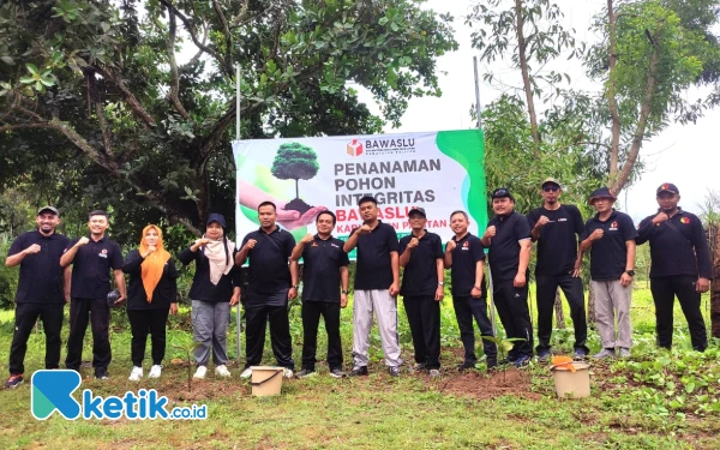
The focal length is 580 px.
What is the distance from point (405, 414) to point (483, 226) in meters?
2.71

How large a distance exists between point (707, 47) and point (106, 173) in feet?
29.4

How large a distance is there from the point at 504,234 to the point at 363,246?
4.42 ft

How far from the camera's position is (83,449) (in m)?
3.65

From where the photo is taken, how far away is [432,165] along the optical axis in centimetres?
643

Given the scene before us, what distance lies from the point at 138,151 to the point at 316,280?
3.79 meters

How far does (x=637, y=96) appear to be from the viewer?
8.14 meters

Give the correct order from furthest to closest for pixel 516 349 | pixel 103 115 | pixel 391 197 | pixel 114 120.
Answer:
pixel 114 120, pixel 103 115, pixel 391 197, pixel 516 349

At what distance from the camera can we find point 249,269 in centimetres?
556

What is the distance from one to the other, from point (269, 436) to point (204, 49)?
6.77 m

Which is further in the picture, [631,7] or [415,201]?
[631,7]

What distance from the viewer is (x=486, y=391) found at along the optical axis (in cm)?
470

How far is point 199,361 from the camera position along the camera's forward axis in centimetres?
555

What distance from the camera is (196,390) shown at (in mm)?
4957

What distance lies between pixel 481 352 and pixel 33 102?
257 inches

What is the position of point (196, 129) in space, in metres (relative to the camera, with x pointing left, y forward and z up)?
(2.16, 7.60, 1.26)

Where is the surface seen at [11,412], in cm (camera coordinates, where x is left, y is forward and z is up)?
(277, 458, -149)

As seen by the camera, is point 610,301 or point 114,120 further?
point 114,120

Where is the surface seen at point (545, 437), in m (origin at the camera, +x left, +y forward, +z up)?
(-1.16, 3.62, -1.33)

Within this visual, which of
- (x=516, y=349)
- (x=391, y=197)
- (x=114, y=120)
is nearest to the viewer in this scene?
(x=516, y=349)

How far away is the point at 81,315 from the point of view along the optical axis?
5520 mm

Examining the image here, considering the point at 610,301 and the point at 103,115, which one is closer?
the point at 610,301

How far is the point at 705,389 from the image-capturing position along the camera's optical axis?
14.8 ft
